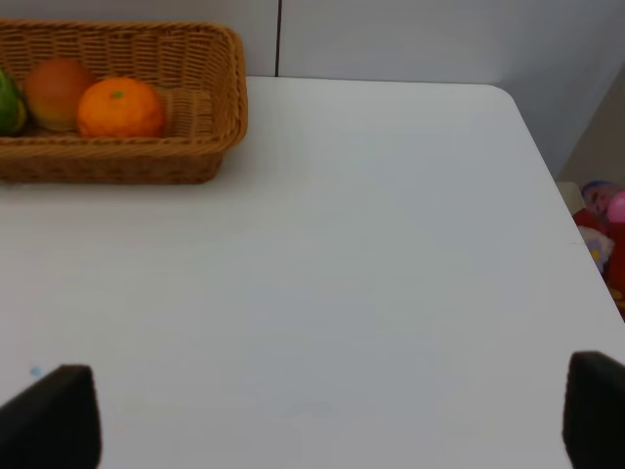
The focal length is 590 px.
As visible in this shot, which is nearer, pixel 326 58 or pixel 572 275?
pixel 572 275

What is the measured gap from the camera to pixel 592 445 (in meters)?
0.11

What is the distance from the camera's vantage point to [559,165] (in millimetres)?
804

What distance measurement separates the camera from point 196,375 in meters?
0.41

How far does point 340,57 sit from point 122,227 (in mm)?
309

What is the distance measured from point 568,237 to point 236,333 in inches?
12.24

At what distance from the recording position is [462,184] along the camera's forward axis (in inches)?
22.56

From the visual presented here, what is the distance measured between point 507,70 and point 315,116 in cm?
23.4

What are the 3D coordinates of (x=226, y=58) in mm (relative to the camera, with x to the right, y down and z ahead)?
(-84, -176, 579)

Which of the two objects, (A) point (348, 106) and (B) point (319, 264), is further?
(A) point (348, 106)

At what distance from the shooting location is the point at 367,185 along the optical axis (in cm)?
56.2

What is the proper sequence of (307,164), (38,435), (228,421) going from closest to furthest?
(38,435) < (228,421) < (307,164)

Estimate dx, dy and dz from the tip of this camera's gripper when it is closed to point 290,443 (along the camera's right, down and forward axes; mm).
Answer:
(-18, 103, 267)

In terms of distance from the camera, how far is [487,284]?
49.0 cm

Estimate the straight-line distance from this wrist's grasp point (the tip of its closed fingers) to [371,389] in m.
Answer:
0.31

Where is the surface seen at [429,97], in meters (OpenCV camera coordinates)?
(0.133, -0.160, 0.669)

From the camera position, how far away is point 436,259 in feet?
1.66

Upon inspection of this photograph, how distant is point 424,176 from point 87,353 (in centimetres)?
34.2

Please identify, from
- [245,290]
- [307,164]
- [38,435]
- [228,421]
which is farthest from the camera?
[307,164]

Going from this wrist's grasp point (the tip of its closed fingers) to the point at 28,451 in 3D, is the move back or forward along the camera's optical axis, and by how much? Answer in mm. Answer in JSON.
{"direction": "back", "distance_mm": 27}

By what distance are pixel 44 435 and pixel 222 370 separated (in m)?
0.33

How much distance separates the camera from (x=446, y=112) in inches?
25.65

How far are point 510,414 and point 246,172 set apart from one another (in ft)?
1.02

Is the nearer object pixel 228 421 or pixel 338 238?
pixel 228 421

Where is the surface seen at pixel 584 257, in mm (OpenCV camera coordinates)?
(239, 17, 521)

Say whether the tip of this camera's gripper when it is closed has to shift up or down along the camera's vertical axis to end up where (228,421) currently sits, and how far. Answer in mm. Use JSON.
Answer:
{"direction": "down", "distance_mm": 91}

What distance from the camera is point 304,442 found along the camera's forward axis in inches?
15.25
